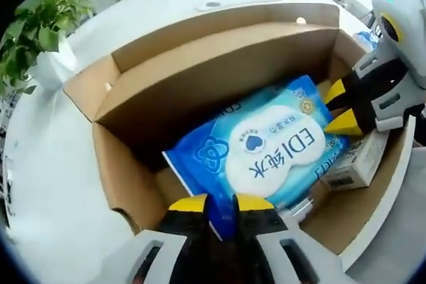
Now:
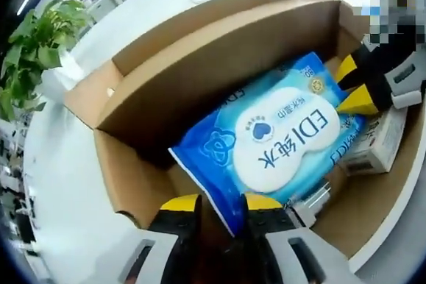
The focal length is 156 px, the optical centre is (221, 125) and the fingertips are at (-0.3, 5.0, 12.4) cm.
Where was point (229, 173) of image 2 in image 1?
[221, 180]
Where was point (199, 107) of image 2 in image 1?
[196, 115]
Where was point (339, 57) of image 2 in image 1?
[330, 81]
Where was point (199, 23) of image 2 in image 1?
[201, 33]
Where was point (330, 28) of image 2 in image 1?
[325, 53]
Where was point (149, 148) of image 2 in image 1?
[143, 149]
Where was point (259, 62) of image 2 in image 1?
[256, 79]
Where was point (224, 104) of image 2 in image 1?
[221, 114]
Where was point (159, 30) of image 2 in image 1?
[161, 33]
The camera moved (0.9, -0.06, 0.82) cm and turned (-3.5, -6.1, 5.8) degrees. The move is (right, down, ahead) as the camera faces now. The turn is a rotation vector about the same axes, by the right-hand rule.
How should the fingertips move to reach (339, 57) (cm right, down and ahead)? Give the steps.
In image 1: (330, 81)
Lens distortion: too large to triangulate
Depth ≈ 16.5 cm
Right of the camera ≈ 17.5 cm
Down from the camera ≈ -10.1 cm
Offset = (right, down, depth) - fingertips = (17.5, -10.1, 16.5) - (-0.3, 5.0, 12.4) = (17.8, -15.1, 4.1) cm
Would closing now pinch that exact spot? no
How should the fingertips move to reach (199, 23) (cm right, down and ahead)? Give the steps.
In image 1: (201, 33)
Lens distortion: too large to triangulate
Depth ≈ 20.4 cm
Right of the camera ≈ -3.6 cm
Down from the camera ≈ -15.9 cm
Offset = (right, down, depth) - fingertips = (-3.6, -15.9, 20.4) - (-0.3, 5.0, 12.4) = (-3.3, -20.9, 8.0) cm
Would closing now pinch that exact spot? no
